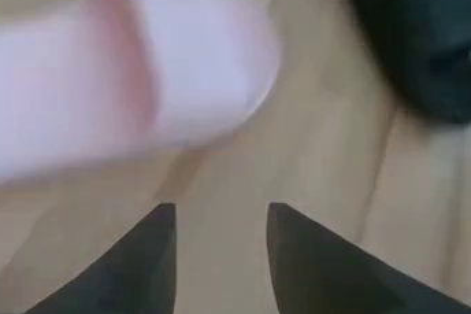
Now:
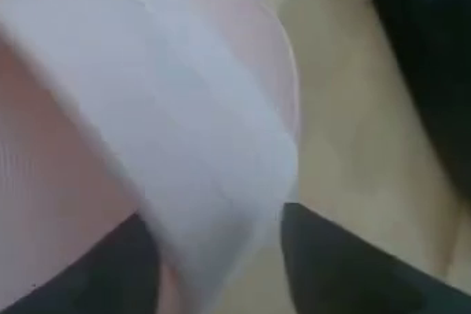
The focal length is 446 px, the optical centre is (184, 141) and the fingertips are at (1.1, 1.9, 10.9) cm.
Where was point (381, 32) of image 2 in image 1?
out of view
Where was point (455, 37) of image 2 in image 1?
[385, 1]
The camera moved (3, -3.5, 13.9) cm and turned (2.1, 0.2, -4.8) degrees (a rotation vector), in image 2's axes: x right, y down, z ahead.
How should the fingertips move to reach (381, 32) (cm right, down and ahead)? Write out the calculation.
Same point in image 1: out of view, so can't triangulate
Depth ≈ 25.4 cm
Right of the camera = (x - centre x) · depth / focal length = (381 - 184) · 25.4 / 446 = 11.2 cm
Down from the camera = (y - centre y) · depth / focal length = (32 - 141) · 25.4 / 446 = -6.2 cm
From the fingertips = (right, down, depth) - fingertips = (11.2, -6.2, 25.4) - (1.1, 1.9, 10.9) = (10.1, -8.1, 14.5) cm
Between the fingers? no
